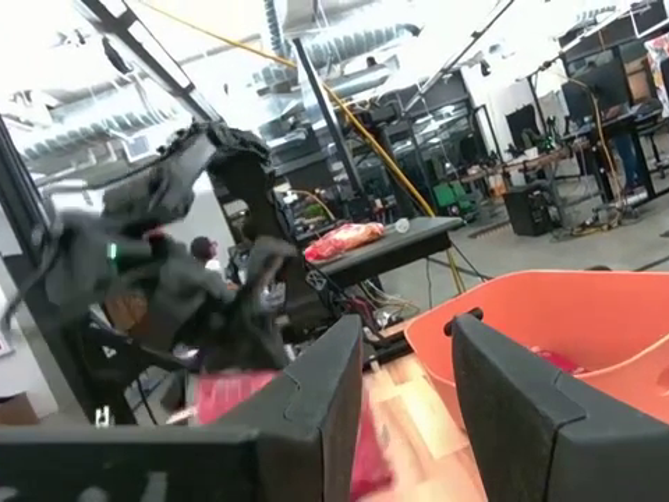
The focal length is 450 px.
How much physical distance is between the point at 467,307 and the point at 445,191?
473.3 centimetres

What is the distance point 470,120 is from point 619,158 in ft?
5.728

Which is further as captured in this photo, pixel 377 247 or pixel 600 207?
pixel 600 207

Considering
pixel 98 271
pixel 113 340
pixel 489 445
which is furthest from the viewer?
pixel 113 340

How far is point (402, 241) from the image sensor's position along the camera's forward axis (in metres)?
1.078

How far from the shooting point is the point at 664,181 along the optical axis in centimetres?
379.4

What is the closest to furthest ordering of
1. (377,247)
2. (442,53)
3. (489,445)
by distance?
(489,445) → (377,247) → (442,53)

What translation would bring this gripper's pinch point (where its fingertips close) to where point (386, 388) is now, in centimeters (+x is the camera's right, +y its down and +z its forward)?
(6.0, 18.4, 55.3)

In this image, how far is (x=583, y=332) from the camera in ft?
1.561

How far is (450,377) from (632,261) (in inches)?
118.12

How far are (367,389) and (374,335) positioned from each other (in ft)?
0.593

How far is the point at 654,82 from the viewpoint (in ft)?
11.810

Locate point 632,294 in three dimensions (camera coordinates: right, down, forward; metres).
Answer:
(0.284, 0.042, 0.406)

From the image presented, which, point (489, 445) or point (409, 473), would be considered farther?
point (409, 473)

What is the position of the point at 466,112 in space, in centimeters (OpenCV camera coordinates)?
(151.5, -158.7, 505.6)

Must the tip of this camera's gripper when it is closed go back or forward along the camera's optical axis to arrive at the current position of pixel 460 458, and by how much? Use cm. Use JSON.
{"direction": "forward", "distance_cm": 33.5}

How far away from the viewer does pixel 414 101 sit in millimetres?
5049

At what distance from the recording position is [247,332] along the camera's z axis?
0.414 m

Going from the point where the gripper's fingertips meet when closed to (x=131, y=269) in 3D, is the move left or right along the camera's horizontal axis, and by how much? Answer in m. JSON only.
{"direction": "left", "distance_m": 0.193}

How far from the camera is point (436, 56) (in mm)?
4993

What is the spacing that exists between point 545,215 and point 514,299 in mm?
4135

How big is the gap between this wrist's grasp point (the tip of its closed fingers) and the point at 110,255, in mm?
346

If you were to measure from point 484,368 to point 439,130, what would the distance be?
5.317 meters

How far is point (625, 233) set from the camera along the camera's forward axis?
3462mm

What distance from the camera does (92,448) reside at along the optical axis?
0.116 ft

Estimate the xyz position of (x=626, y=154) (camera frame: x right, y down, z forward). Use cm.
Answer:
(255.7, -84.9, 373.3)

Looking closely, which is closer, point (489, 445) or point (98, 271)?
point (489, 445)
